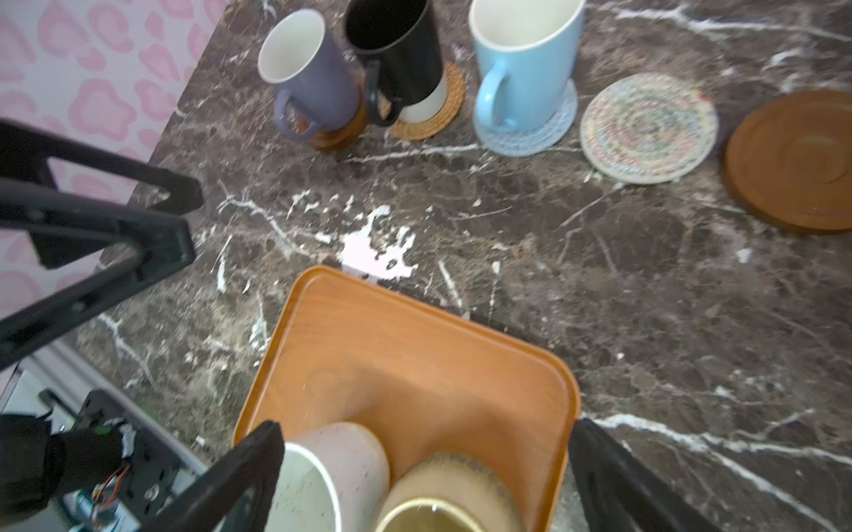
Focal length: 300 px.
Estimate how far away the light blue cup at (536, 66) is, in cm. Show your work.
Physical size ≈ 7.7 cm
Endpoints: (479, 66), (573, 66)
Size in the image = 573 - 479 = 94 px
Depth = focal length · physical size / size in the image = 300 · 7.7 / 94 = 24.6 cm
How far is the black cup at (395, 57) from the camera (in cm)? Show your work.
Physical size ≈ 7.7 cm
Endpoints: (362, 64), (439, 50)
Size in the image = √((439 - 362)² + (64 - 50)²) = 78 px
Depth = focal length · physical size / size in the image = 300 · 7.7 / 78 = 29.6 cm
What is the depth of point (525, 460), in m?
0.24
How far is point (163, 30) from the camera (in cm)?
55.3
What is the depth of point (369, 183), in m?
0.36
